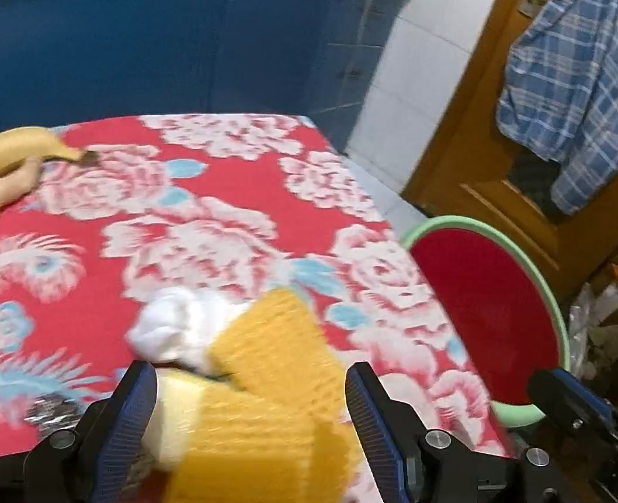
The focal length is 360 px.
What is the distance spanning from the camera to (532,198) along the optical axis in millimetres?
1079

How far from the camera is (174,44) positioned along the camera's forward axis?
53.6 centimetres

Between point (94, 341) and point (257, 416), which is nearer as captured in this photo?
point (257, 416)

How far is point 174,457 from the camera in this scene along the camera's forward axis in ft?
0.435

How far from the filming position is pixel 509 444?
0.221 metres

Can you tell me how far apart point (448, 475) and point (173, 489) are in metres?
0.119

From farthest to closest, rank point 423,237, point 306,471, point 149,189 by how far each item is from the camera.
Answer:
point 423,237 > point 149,189 > point 306,471

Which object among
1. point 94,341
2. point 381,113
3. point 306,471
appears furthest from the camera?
point 381,113

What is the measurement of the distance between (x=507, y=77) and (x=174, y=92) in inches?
37.29

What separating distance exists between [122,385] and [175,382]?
67 mm

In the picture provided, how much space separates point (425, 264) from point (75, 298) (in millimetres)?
387

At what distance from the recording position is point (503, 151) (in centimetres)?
106.9

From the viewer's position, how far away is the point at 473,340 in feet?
1.647

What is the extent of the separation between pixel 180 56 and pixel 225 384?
0.618m

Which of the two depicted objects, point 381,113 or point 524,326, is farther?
point 381,113

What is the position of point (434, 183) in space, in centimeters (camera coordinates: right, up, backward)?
(47.9, 25.8, -129.5)

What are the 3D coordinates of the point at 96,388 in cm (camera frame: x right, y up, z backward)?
(-11.7, -7.6, -16.5)

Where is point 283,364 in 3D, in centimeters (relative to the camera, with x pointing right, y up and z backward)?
(-1.2, -5.7, -17.5)

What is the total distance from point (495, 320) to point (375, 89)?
107.6 cm

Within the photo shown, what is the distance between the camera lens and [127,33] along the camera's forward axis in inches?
17.51

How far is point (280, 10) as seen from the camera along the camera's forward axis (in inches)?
26.27

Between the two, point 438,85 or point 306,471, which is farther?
point 438,85

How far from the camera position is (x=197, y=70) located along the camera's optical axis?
623 mm
